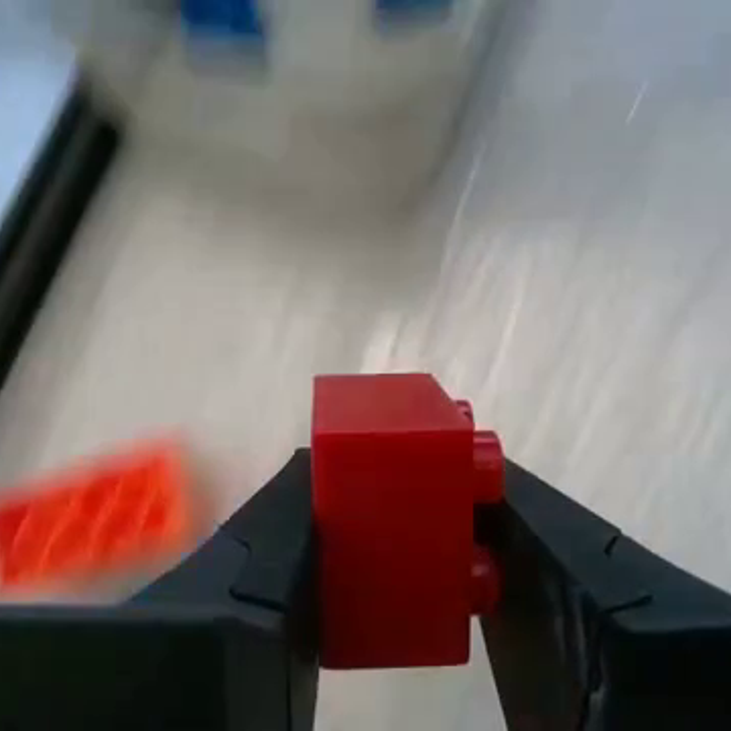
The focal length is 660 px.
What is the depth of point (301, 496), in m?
0.086
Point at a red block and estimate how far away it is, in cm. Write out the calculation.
Position in the image: (407, 466)
Edge pixels: (317, 520), (472, 520)
Span in pixels = 472 - 317 = 155 px
Real span ≈ 1.9 cm
Distance = focal length * real span / span in pixels = 660 * 1.9 / 155 = 8.1 cm
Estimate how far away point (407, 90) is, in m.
0.249
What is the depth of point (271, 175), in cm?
24.2
